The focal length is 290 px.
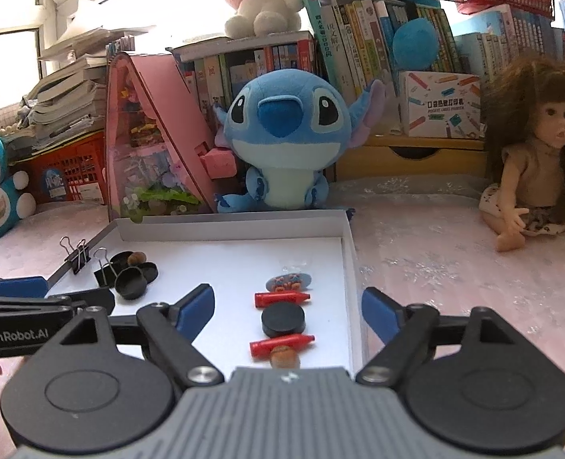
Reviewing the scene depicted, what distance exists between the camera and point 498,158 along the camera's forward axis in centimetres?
31.4

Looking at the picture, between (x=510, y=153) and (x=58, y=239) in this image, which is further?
(x=58, y=239)

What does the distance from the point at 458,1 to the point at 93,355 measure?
25.18 inches

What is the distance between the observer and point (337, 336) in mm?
210

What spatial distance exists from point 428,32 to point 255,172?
31.4cm

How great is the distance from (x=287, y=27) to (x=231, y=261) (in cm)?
36.3

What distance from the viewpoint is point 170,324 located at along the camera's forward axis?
0.08 meters

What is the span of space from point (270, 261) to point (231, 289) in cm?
5.2

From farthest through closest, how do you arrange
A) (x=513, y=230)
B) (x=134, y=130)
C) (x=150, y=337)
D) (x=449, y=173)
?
1. (x=449, y=173)
2. (x=134, y=130)
3. (x=513, y=230)
4. (x=150, y=337)

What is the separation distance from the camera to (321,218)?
0.32 meters

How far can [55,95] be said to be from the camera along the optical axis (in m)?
0.39

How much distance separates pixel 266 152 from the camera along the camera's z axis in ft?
1.03

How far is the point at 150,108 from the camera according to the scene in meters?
0.30

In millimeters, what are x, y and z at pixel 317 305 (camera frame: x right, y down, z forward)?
(29, 63, 241)

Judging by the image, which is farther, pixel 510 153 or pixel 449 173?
pixel 449 173

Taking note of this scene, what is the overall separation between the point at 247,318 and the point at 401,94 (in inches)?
14.44

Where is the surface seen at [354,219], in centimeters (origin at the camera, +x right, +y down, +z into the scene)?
(8.8, -1.2, 35.9)

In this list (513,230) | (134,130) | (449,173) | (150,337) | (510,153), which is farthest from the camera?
(449,173)

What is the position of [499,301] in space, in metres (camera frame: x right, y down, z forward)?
(0.191, 0.066, 0.207)

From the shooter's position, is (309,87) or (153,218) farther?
(153,218)

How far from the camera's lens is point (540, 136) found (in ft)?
0.79

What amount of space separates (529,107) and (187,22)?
0.66 meters

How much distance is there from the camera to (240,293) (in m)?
0.26
